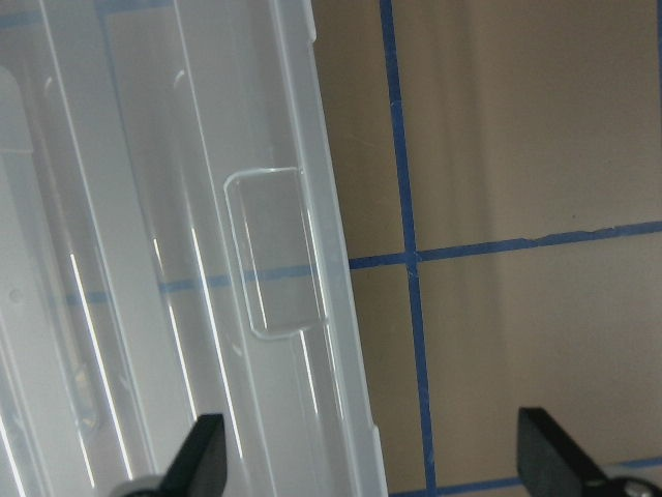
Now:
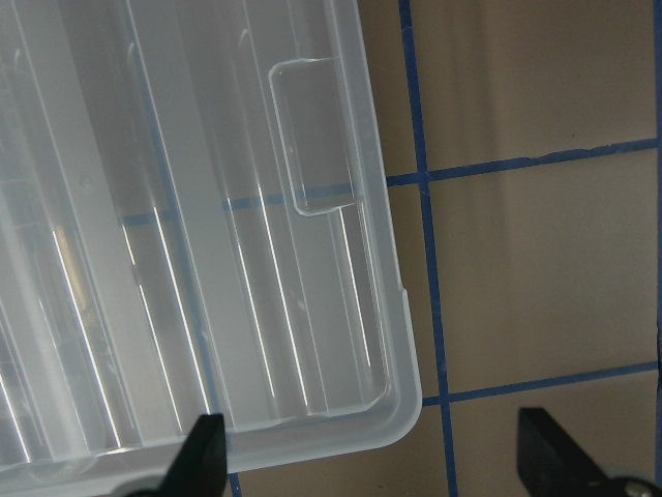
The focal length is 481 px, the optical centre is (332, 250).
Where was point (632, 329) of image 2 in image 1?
[638, 422]
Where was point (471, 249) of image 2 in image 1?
[462, 333]
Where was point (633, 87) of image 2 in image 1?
[639, 167]
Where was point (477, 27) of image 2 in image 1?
[471, 102]
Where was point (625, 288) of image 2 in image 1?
[630, 378]
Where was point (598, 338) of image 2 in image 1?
[600, 431]
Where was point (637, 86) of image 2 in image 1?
[643, 166]
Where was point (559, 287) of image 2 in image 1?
[558, 376]
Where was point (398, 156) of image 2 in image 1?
[385, 235]
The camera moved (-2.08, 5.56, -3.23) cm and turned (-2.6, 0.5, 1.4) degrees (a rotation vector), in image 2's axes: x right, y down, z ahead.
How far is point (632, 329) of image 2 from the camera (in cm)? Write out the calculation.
Match in image 1: (638, 422)
Lens distortion: small
With the camera's turn undone = (638, 422) rotated by (2.6, -0.5, -1.4) degrees = (631, 390)
Disparity in y = 390 - 329 = 61 px
Pixels from centre = 390 - 250 = 140 px
Depth = (focal length * move down - pixels from centre * move ahead) / disparity = (481 * 5.56 - 140 * (-3.23)) / 61 = (2674.36 - (-452.2)) / 61 = 3126.56 / 61 = 51.3 cm
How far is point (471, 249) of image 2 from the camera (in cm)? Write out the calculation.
Match in image 1: (462, 333)
Lens distortion: small
With the camera's turn undone = (462, 333) rotated by (2.6, -0.5, -1.4) degrees = (458, 307)
Disparity in y = 307 - 249 = 58 px
Pixels from centre = 307 - 250 = 57 px
Depth = (focal length * move down - pixels from centre * move ahead) / disparity = (481 * 5.56 - 57 * (-3.23)) / 58 = (2674.36 - (-184.11)) / 58 = 2858.47 / 58 = 49.3 cm
